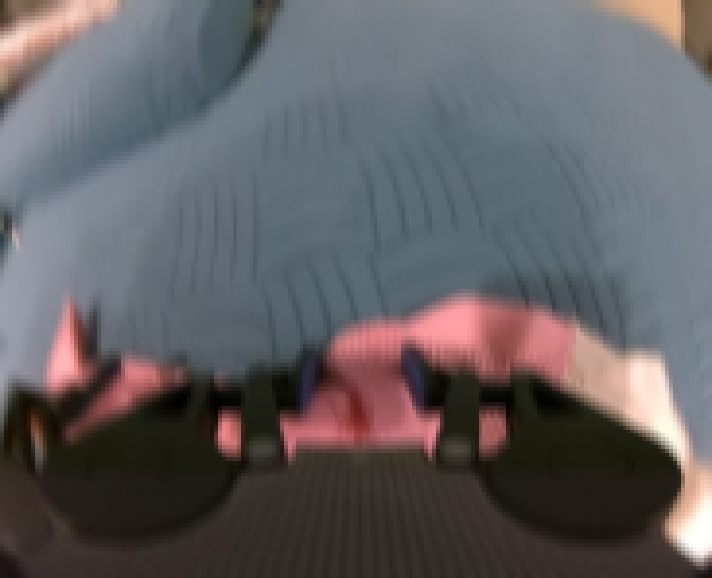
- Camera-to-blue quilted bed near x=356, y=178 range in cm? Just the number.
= 23.7
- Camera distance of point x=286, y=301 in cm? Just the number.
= 21.6
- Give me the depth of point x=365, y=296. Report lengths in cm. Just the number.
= 21.4
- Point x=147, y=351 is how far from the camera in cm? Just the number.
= 21.1
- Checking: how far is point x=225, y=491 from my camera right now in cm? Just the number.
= 4.7
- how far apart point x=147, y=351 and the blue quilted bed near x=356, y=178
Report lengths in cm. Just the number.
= 20.7
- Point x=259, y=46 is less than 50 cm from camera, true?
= Yes
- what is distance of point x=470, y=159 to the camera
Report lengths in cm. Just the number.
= 23.9
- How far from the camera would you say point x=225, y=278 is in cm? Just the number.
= 22.0
